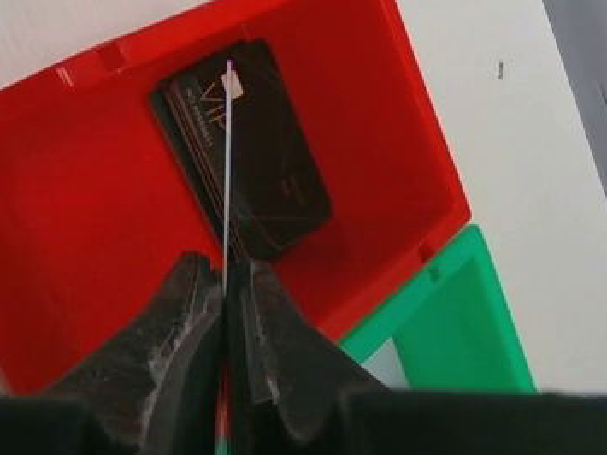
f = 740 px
**Question:** Please tell me the depth of the point at (601, 358) as seen from the camera. (Unit: inches) Just the number.
**Answer:** 20.6

**Question:** Please tell me the depth of the point at (356, 149) as seen from the camera. (Unit: inches) Just the number.
**Answer:** 12.4

**Question:** Please tell me the depth of the point at (274, 361) as seen from the camera. (Unit: inches) Just the number.
**Answer:** 3.4

**Question:** Please tell me the depth of the point at (341, 449) as seen from the camera. (Unit: inches) Just the number.
**Answer:** 1.3

**Question:** Please tell me the depth of the point at (428, 233) as seen from the camera. (Unit: inches) Just the number.
**Answer:** 11.3

**Question:** Please tell me the depth of the point at (453, 199) as seen from the camera. (Unit: inches) Just the number.
**Answer:** 11.7

**Question:** Depth of the point at (496, 242) from the viewer? (Unit: inches) Just the number.
**Answer:** 17.7

**Question:** Tell me the distance between the point at (601, 358) and the point at (356, 149). (Unit: inches) Just the number.
**Answer:** 11.8

